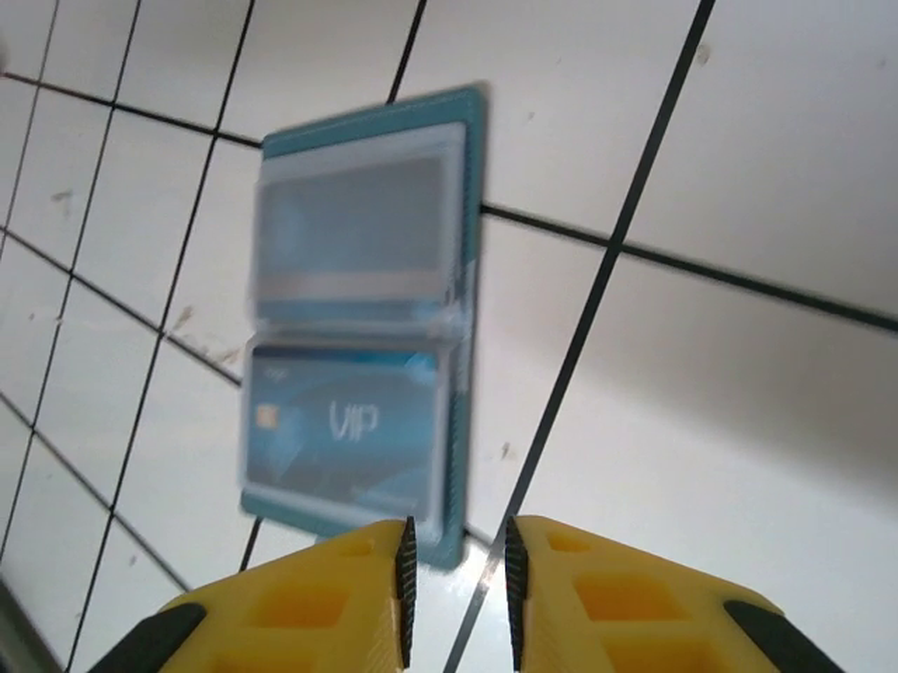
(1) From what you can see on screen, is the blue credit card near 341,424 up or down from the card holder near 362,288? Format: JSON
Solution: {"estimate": "down"}
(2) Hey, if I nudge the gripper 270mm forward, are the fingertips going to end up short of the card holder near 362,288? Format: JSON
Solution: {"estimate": false}
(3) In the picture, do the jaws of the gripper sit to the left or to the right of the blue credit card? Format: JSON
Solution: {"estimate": "right"}
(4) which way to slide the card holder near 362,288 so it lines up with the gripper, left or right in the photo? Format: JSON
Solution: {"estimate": "right"}
